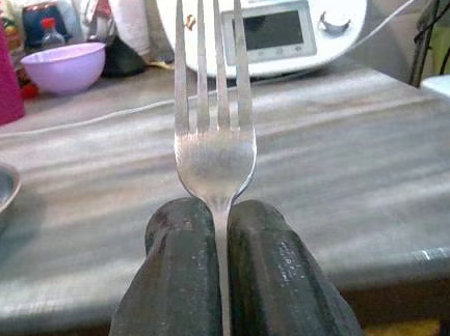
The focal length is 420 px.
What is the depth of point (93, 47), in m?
0.707
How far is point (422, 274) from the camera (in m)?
0.230
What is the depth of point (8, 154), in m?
0.474
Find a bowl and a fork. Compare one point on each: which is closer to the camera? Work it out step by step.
Bowl: at (65, 70), depth ~ 63.8 cm
Fork: at (216, 150), depth ~ 12.0 cm
Depths: 12.0 < 63.8
Closer: fork
